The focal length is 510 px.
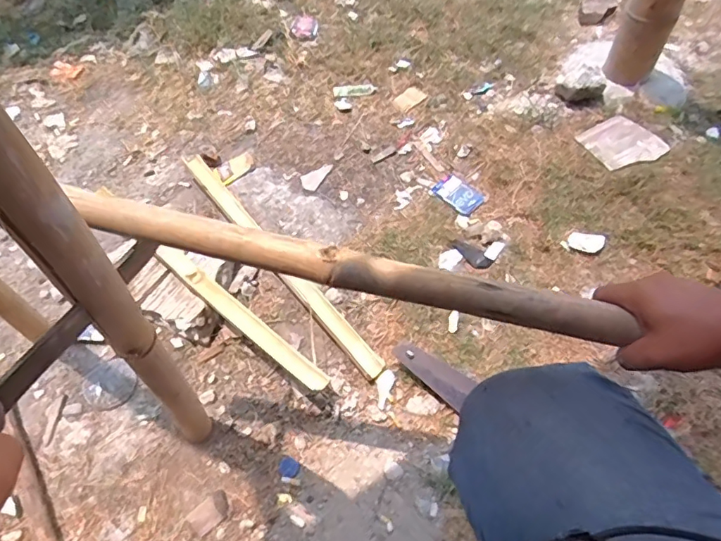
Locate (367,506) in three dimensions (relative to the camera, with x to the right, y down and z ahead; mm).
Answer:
(11, 363, 780)

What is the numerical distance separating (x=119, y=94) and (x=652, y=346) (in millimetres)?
1381

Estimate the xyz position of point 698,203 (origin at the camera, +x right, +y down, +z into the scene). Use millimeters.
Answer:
(716, -141, 1076)

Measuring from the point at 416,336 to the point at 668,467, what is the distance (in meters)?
0.54

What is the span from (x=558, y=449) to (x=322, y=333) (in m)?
0.58

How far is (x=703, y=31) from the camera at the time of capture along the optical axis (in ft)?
4.41

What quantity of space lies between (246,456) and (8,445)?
54.1 cm

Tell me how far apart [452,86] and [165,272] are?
33.69 inches

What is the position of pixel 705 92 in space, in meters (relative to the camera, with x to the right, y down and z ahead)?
(0.832, -0.428, 1.222)

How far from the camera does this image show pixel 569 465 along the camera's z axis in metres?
0.45

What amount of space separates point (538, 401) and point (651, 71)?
3.554 ft

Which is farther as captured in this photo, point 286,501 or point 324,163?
point 324,163

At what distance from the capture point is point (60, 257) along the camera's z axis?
39.9 cm

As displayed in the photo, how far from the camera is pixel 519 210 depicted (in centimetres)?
111.2

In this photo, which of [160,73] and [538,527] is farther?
[160,73]

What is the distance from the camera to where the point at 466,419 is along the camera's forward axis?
0.54 meters

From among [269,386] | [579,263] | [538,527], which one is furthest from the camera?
[579,263]

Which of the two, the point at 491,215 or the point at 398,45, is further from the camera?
the point at 398,45

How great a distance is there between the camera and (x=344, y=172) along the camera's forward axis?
1201 millimetres

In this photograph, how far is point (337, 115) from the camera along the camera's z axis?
130.0 centimetres

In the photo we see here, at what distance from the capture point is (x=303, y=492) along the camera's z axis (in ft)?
2.64

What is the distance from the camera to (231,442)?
861mm

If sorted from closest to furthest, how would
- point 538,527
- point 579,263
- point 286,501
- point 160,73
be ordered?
point 538,527
point 286,501
point 579,263
point 160,73
